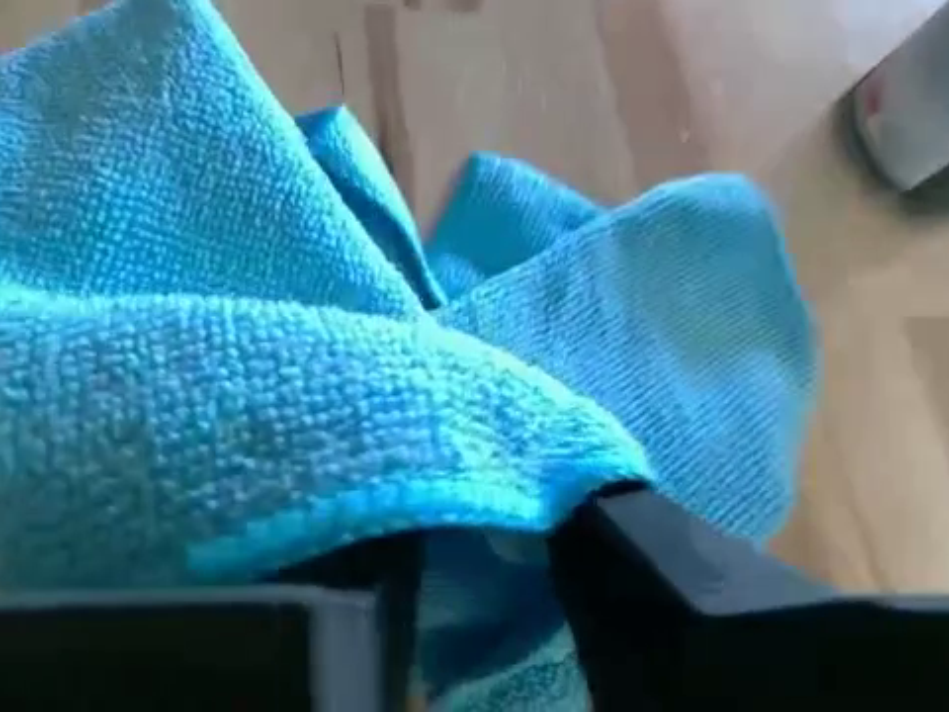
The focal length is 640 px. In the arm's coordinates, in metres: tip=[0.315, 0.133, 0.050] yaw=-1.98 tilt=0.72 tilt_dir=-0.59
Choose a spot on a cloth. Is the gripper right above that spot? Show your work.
Cloth: at (467, 493)
Where the gripper would land: (499, 468)
Error right in the picture ≈ -0.013 m
Error up in the picture ≈ -0.009 m
Picture right, in the arm's axes = (cos(yaw), sin(yaw)) = (cos(-1.98), sin(-1.98)) = (-0.398, -0.917)
Picture up, in the arm's axes = (-sin(yaw), cos(yaw)) = (0.917, -0.398)
Move = error right × picture right + error up × picture up = -0.013 × (-0.398, -0.917) + (-0.009) × (0.917, -0.398) = (-0.003, 0.016) m
New position = tip + move = (0.315, 0.133) + (-0.003, 0.016) = (0.312, 0.149) m
Length of the move = √((-0.003)² + 0.016²) = 0.016 m
Lined up (within 0.02 m)? 0.016 < 0.02, so yes
